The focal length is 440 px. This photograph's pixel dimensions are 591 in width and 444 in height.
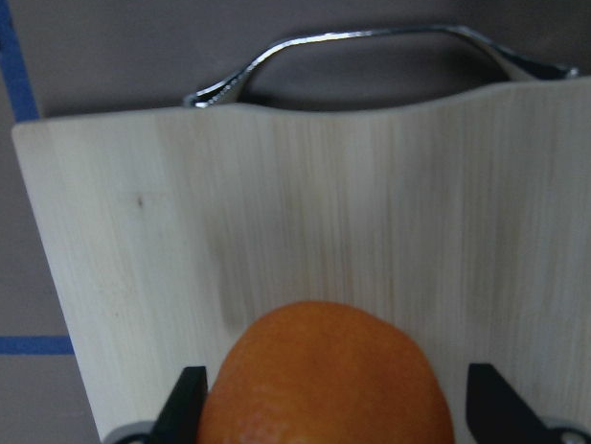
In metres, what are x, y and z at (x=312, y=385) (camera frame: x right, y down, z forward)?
(0.005, 0.044, 0.119)

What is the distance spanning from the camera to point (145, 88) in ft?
0.501

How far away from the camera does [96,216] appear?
0.543 feet

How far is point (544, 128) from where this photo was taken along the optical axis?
131 millimetres

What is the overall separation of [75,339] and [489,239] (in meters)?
0.161

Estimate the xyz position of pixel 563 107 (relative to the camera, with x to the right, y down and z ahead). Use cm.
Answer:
(7.8, -3.3, 12.8)

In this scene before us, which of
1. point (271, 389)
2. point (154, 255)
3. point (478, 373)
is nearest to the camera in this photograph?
point (271, 389)

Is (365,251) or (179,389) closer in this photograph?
(179,389)

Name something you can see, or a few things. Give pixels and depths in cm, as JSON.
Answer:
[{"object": "orange", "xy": [324, 386], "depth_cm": 11.9}]

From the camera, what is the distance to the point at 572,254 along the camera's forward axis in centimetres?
14.0

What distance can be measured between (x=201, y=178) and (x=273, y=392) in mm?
75

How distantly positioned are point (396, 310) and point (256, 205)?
61 millimetres

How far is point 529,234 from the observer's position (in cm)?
14.1

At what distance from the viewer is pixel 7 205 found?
6.98 inches

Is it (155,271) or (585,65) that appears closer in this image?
(585,65)

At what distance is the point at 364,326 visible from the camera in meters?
0.145

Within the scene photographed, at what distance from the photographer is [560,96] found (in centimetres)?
12.8

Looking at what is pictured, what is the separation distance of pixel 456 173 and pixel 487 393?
0.220ft
